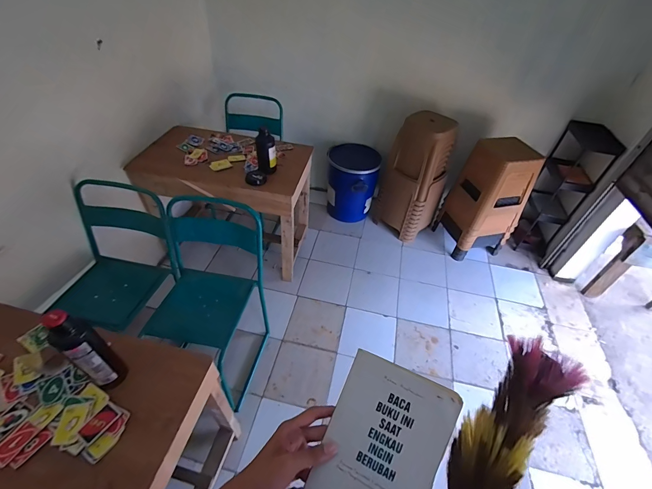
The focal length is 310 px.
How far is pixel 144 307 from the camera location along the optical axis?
4.181 feet

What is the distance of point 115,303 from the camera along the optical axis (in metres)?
1.259

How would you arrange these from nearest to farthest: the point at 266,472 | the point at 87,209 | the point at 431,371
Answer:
the point at 266,472, the point at 87,209, the point at 431,371

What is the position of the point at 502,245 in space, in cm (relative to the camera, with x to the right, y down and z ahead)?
(114.7, 0.7, 205.2)

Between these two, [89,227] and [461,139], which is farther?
[461,139]

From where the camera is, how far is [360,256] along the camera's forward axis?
210.8 cm

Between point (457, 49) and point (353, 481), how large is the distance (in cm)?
210.3

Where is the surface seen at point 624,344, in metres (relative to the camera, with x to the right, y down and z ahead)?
(1.603, 0.538, 1.691)

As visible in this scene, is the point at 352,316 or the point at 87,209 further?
the point at 352,316

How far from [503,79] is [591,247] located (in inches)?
42.41

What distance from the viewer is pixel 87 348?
68.9 cm

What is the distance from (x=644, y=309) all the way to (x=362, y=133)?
6.707 ft

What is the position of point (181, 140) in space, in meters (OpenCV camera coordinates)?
(-0.777, -0.560, 1.698)

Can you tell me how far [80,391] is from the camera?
0.803 metres

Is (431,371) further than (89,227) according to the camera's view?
Yes

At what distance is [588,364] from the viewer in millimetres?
1626

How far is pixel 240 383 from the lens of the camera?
58.09 inches

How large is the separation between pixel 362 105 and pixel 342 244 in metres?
0.934

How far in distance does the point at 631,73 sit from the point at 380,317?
1853 millimetres

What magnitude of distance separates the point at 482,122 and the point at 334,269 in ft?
4.169

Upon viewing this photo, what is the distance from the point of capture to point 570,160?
187.6 centimetres

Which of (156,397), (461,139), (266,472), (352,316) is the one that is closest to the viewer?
(266,472)

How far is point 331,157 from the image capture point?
215.2 cm
